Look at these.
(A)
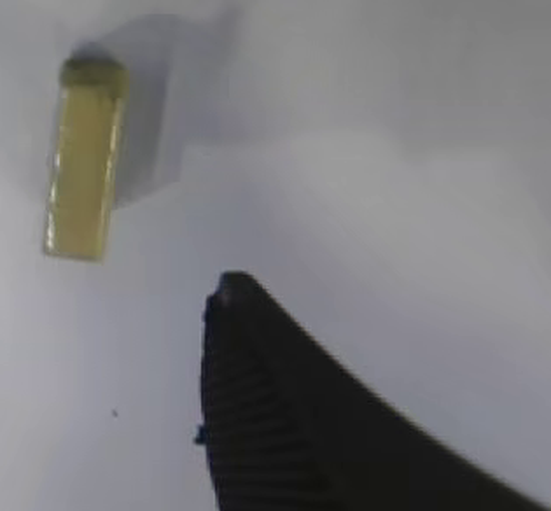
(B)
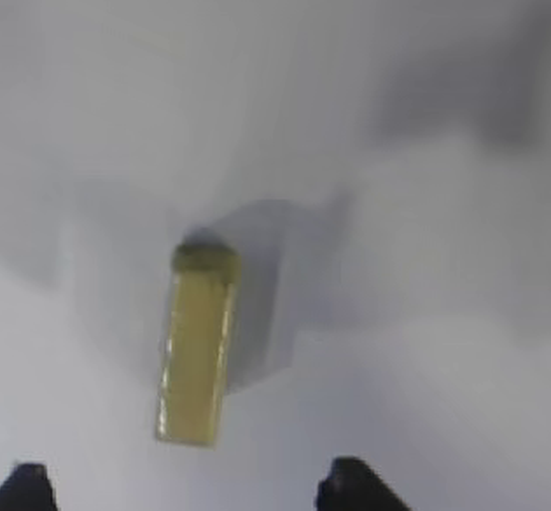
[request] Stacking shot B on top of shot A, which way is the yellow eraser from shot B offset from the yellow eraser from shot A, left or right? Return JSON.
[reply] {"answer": "right"}
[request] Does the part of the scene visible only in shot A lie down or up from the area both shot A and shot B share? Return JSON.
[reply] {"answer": "down"}
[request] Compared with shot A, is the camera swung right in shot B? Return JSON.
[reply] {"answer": "no"}
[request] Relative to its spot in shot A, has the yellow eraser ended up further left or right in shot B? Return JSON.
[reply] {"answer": "right"}
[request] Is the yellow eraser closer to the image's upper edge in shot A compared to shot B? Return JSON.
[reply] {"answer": "yes"}
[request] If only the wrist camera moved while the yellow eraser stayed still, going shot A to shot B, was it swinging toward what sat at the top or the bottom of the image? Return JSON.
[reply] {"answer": "the top"}
